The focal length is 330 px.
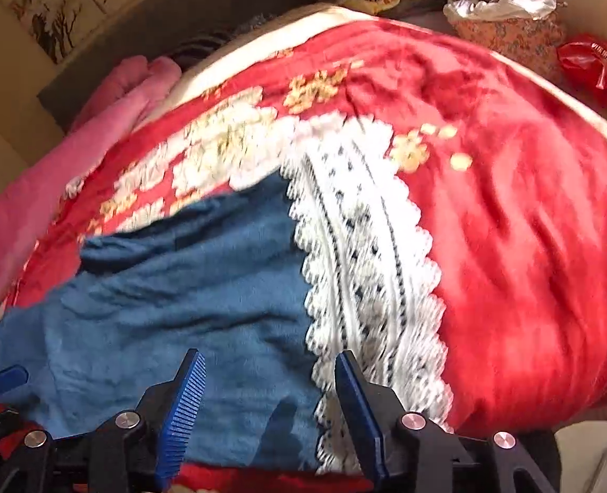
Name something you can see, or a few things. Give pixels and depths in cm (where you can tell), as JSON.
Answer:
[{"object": "pink quilt", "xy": [51, 205], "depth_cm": 69.0}, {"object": "denim", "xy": [178, 311], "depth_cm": 19.9}, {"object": "red bag", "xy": [589, 65]}, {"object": "lace hem", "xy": [368, 274]}]

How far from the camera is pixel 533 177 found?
0.530 feet

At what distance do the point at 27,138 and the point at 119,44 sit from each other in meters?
1.399

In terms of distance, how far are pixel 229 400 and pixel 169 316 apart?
0.076 metres

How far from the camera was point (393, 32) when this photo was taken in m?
0.462

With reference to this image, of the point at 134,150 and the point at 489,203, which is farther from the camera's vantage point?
the point at 134,150

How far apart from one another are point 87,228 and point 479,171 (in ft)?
1.760

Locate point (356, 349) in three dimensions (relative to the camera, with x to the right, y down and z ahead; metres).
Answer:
(0.026, 0.047, 0.145)

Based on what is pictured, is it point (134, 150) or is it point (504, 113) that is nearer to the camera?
point (504, 113)

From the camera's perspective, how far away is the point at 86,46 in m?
1.654

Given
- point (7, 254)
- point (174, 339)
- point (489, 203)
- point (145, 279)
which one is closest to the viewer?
point (489, 203)

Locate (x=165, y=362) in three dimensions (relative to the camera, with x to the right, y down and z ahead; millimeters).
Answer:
(-87, 73, 183)

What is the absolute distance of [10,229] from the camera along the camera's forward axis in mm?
600

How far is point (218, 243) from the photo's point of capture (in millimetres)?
204

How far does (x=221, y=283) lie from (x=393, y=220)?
0.110 m

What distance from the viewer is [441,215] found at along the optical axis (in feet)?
0.579

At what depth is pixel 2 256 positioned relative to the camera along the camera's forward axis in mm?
575

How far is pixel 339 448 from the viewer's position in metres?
0.128
